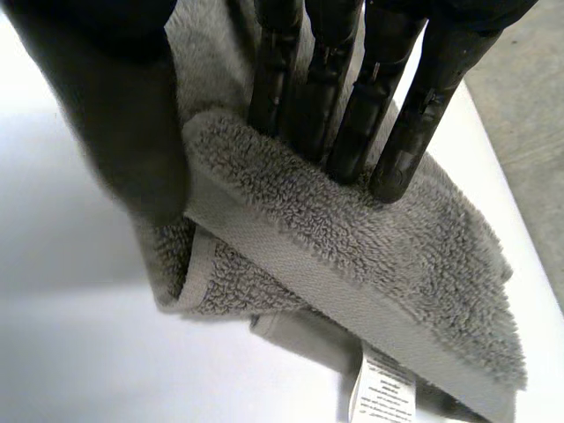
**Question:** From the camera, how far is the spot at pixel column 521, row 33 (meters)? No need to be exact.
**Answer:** 0.64 m

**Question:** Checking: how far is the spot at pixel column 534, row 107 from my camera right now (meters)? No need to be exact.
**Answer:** 0.61 m

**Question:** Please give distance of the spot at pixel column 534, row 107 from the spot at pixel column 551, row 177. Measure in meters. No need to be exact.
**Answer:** 0.13 m

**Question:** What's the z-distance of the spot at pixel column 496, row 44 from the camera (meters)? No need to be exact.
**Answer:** 0.67 m

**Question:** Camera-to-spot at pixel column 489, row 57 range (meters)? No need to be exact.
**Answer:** 0.68 m

